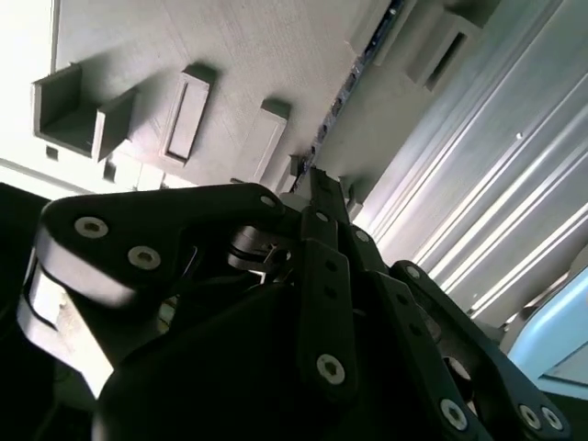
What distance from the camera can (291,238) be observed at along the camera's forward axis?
4.73 inches

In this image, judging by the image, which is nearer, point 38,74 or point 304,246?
point 304,246

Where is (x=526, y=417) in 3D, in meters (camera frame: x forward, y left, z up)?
(0.080, -0.052, -0.045)

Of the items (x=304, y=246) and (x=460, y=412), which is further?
(x=304, y=246)

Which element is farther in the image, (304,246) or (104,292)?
(304,246)

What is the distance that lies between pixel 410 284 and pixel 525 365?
0.817ft

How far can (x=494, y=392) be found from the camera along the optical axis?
0.289ft

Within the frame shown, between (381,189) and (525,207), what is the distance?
0.104m

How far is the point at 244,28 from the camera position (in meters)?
0.193

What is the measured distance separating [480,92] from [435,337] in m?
0.165

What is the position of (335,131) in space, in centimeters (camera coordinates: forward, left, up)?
(22.5, -2.7, 5.3)

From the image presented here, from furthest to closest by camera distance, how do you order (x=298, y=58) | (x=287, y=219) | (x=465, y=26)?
(x=298, y=58) → (x=465, y=26) → (x=287, y=219)

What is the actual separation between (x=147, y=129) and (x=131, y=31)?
0.056m

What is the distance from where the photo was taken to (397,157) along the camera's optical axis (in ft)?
0.777

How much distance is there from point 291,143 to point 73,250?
0.573 feet

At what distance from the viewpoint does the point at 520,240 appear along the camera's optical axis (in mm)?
271

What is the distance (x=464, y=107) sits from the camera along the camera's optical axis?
218 mm

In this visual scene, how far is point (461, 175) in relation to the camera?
24.4 centimetres

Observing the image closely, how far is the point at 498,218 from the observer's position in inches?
10.30

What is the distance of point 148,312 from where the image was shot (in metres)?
0.075

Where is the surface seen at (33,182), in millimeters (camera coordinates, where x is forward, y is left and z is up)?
(264, 190, 26)

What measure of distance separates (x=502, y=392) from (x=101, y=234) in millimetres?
98

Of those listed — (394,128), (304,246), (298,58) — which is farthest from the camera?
(394,128)
